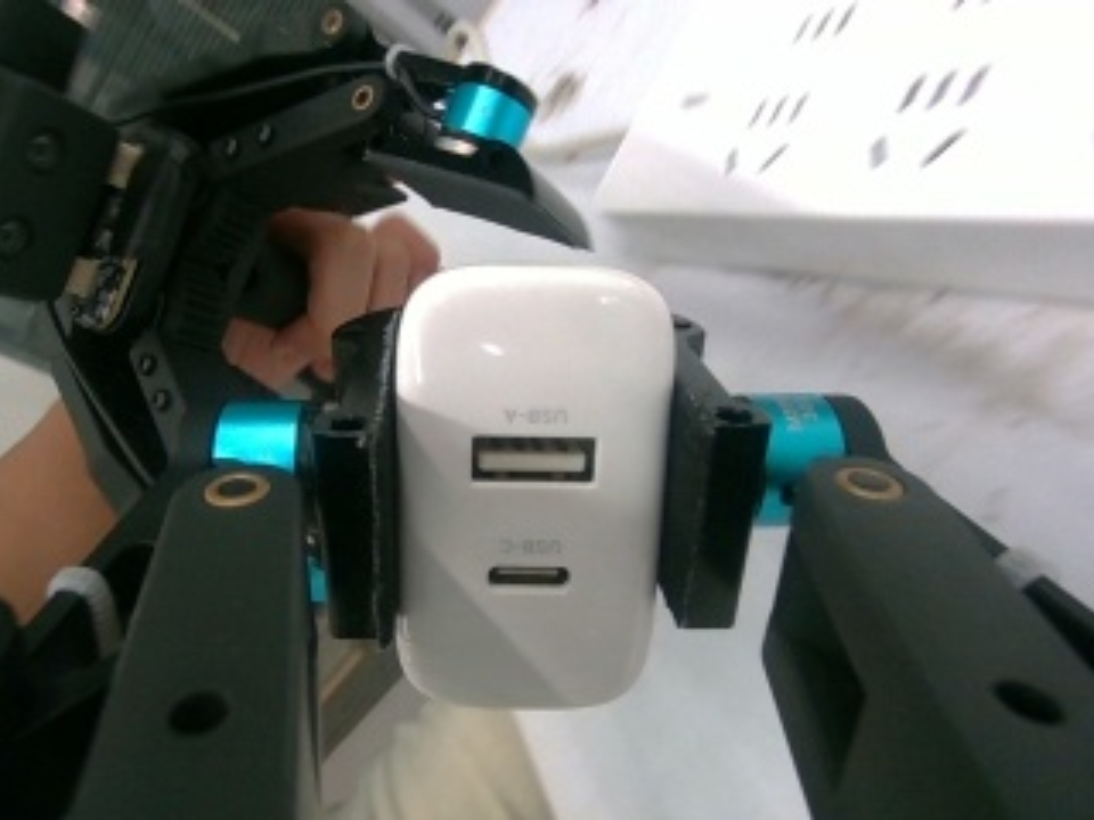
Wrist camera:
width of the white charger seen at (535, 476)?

3.3 cm

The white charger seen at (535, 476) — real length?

5.9 cm

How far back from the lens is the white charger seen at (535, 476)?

9.5 cm

